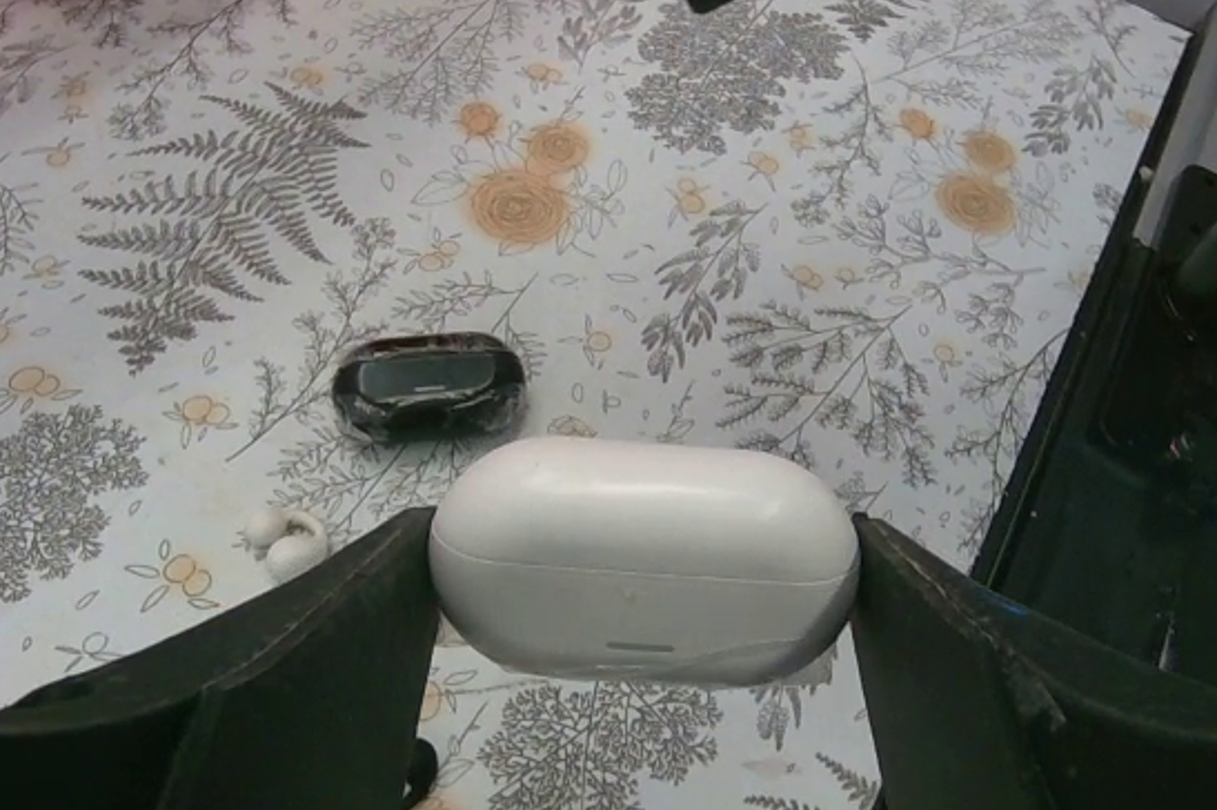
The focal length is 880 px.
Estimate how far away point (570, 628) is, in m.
0.129
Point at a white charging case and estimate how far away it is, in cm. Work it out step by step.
Location: (586, 557)
Endpoints: (429, 551), (858, 572)
Size in pixels = √((858 - 429)² + (572 - 551)²) = 430 px
True size ≈ 6.4 cm
Depth = focal length · true size / size in pixels = 880 · 6.4 / 430 = 13.1 cm
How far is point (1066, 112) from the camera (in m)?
0.470
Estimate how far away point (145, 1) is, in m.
0.407
